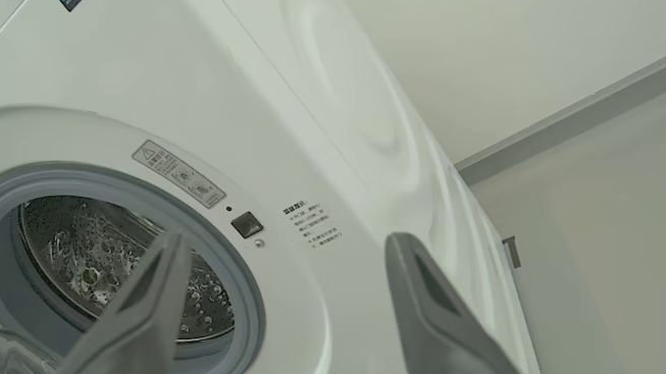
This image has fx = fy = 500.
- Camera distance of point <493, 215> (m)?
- Approximately 1.032 metres.
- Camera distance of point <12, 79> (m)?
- Approximately 0.356 metres.
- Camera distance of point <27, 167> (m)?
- Approximately 0.403 metres.
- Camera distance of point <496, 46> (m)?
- Approximately 0.960 metres.
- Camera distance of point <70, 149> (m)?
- Approximately 0.391 metres.
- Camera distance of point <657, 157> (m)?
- Approximately 0.902 metres.
